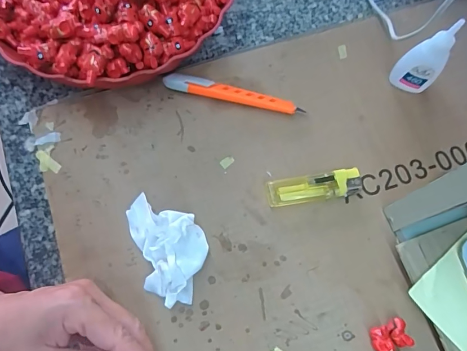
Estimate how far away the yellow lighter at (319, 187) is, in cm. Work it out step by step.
Edge pixels: (267, 195), (361, 181)
Physical size ~ 8.1 cm
Size in pixels = sqrt((361 - 267)**2 + (195 - 181)**2) = 95 px
Focal length ~ 380 px
Depth = focal length * physical size / size in pixels = 380 * 8.1 / 95 = 32.4 cm
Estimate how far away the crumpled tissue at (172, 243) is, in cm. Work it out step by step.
Edge pixels: (142, 192), (172, 307)
Physical size ~ 9.5 cm
Size in pixels = sqrt((172 - 142)**2 + (307 - 192)**2) = 119 px
Depth = focal length * physical size / size in pixels = 380 * 9.5 / 119 = 30.3 cm
